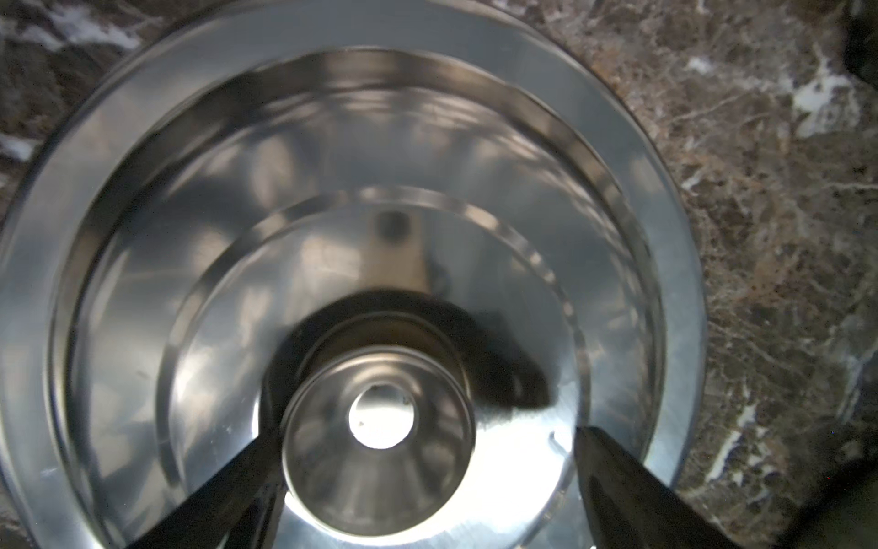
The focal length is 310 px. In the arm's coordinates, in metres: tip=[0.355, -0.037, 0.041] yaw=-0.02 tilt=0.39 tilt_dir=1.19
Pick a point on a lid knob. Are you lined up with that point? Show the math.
Lid knob: at (379, 469)
Spot straight below the gripper: (431, 435)
Error right in the picture ≈ -0.017 m
Error up in the picture ≈ -0.009 m
Picture right, in the arm's axes = (cos(yaw), sin(yaw)) = (cos(-0.02), sin(-0.02)) = (1.000, -0.020)
Picture up, in the arm's axes = (-sin(yaw), cos(yaw)) = (0.020, 1.000)
Move = error right × picture right + error up × picture up = -0.017 × (1.000, -0.020) + (-0.009) × (0.020, 1.000) = (-0.017, -0.009) m
New position = tip + move = (0.355, -0.037) + (-0.017, -0.009) = (0.338, -0.046) m
Distance to move = √((-0.017)² + (-0.009)²) = 0.019 m
Lined up (within 0.02 m)? 0.019 < 0.02, so yes
